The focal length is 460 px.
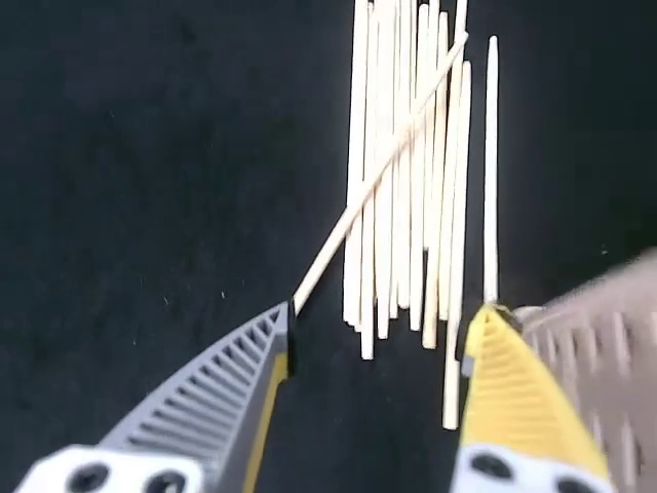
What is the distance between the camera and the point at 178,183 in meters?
0.26

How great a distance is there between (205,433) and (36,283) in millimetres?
212

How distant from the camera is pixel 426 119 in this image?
0.804 feet

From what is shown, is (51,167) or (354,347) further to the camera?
(51,167)

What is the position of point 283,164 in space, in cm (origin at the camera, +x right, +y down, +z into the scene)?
(-2.4, -4.5, 25.7)

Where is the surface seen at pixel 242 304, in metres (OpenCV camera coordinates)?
(-0.043, 0.029, 0.235)

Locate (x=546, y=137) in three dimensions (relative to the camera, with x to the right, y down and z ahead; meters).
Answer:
(0.115, -0.058, 0.245)

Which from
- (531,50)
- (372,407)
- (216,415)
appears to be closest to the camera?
(216,415)

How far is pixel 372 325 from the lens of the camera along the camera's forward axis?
0.724 ft

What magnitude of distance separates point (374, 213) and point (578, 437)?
0.16 meters

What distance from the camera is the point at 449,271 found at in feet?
0.72

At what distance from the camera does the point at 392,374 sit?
21.8 centimetres

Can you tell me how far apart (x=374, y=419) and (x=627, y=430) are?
4.19 inches

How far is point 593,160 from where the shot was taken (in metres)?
0.24

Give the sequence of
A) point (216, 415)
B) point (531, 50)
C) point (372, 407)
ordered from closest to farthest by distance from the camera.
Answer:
point (216, 415) < point (372, 407) < point (531, 50)

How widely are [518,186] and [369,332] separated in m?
0.11

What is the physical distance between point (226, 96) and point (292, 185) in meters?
0.07

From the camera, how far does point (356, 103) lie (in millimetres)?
258

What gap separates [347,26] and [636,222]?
0.19 m

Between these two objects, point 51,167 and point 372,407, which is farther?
point 51,167

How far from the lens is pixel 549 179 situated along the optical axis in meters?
0.24

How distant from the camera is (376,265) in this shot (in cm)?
22.8
